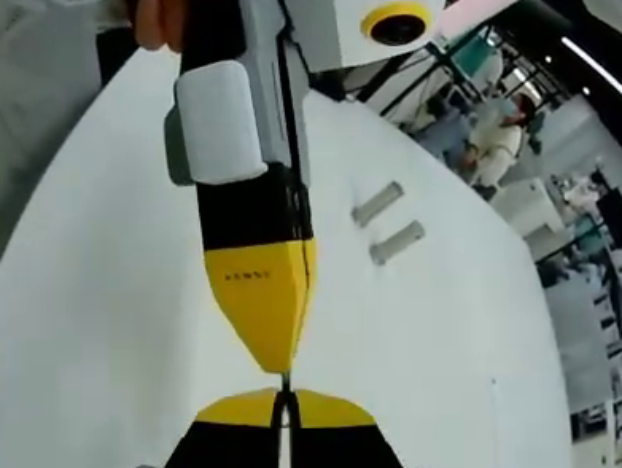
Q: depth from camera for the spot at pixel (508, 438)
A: 38.8 centimeters.
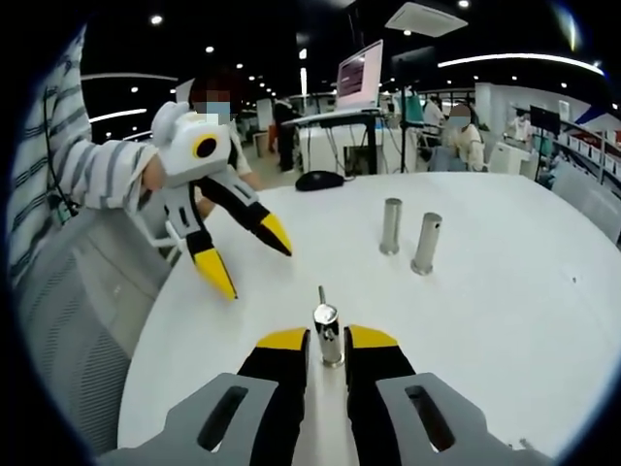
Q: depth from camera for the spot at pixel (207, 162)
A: 17.5 centimeters.
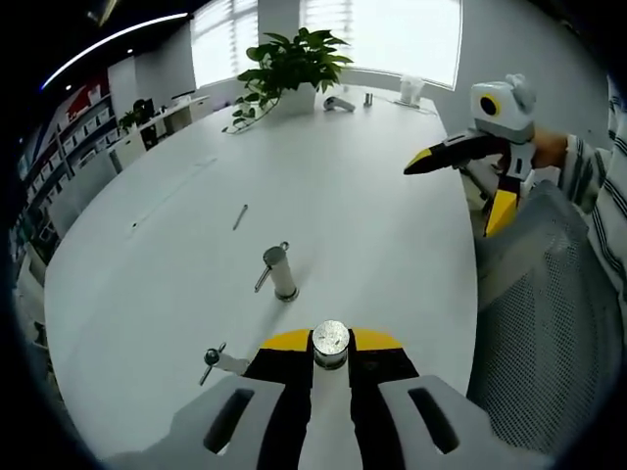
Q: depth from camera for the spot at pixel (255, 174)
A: 37.3 centimeters.
